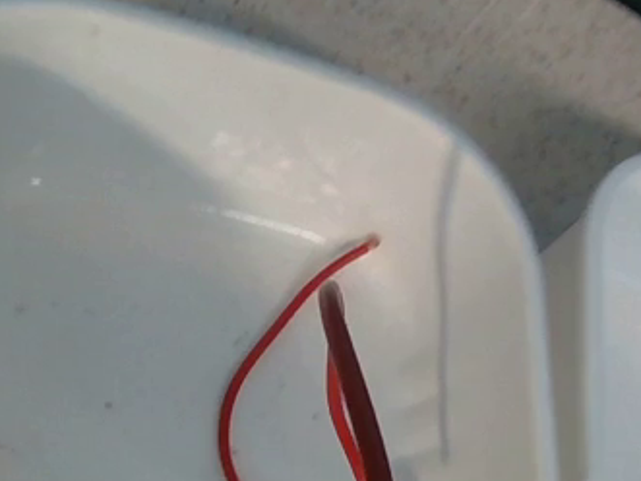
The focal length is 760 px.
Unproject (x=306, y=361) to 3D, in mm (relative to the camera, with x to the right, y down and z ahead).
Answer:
(-4, 37, 229)

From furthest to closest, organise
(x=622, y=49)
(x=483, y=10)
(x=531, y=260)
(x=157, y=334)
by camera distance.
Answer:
(x=622, y=49) → (x=483, y=10) → (x=157, y=334) → (x=531, y=260)

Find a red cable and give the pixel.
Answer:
(353, 390)

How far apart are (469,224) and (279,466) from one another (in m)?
0.087

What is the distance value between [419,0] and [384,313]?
147 mm

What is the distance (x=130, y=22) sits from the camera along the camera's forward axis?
0.183 meters

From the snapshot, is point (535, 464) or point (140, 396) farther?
point (140, 396)

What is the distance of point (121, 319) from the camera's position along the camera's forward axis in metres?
0.215

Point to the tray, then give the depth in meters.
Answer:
[16, 245], 0.214 meters

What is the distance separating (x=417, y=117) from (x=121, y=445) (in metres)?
0.117

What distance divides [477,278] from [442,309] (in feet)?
0.064

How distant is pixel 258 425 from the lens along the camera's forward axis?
21.6 cm

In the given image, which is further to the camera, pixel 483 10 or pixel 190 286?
pixel 483 10

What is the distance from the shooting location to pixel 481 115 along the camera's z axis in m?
0.306

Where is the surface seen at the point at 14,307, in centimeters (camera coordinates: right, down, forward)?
(-8.1, 1.8, 20.7)

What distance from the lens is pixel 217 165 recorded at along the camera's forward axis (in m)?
0.223

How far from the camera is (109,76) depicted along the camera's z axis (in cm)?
19.5

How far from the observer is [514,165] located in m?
0.301

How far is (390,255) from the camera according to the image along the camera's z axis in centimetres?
23.8
